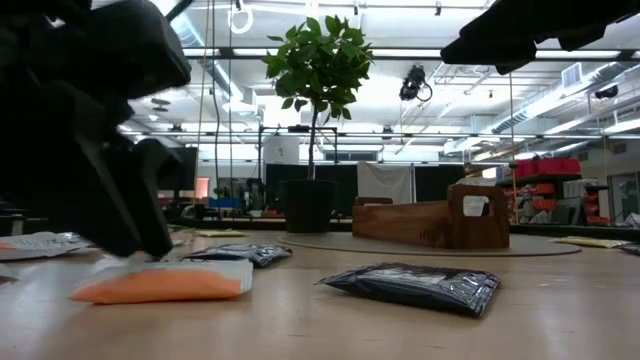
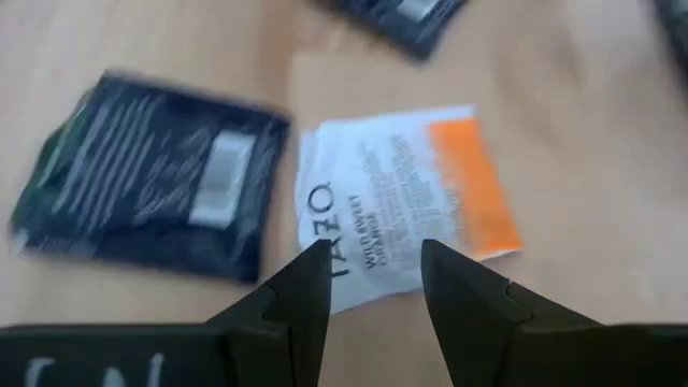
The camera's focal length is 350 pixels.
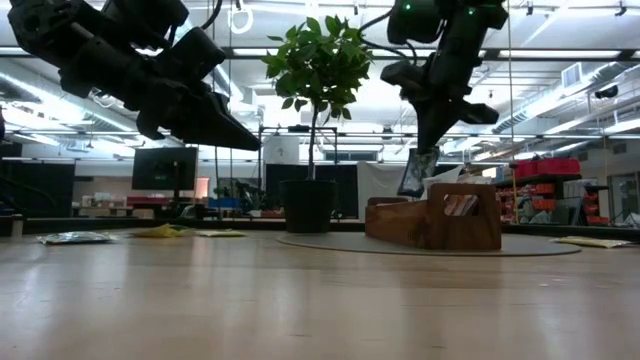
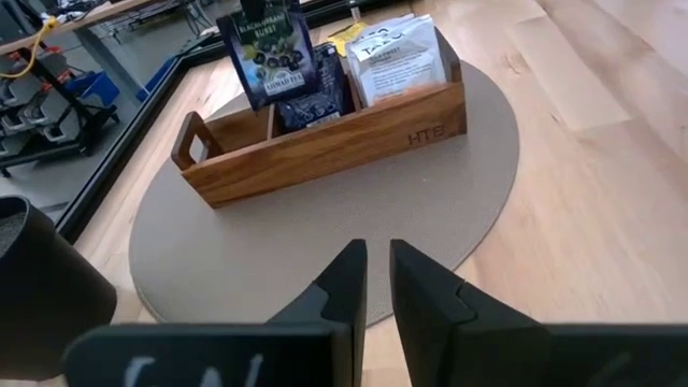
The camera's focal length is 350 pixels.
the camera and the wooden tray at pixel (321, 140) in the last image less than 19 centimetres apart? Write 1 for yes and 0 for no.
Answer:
0
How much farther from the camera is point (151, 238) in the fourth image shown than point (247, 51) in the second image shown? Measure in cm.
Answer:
18.2 centimetres
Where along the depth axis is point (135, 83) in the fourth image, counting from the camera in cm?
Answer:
251.0 centimetres
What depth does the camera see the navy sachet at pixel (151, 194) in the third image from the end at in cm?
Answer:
11.0 centimetres
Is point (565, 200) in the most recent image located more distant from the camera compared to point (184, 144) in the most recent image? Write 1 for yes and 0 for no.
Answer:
0
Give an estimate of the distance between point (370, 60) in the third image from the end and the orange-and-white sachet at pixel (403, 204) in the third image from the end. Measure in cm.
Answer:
6.7 centimetres
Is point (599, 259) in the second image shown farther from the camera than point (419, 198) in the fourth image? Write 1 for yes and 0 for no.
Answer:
0
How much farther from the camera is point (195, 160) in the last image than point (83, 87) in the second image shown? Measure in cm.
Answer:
20.2 centimetres
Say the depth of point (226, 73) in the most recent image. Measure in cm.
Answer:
53.4 centimetres
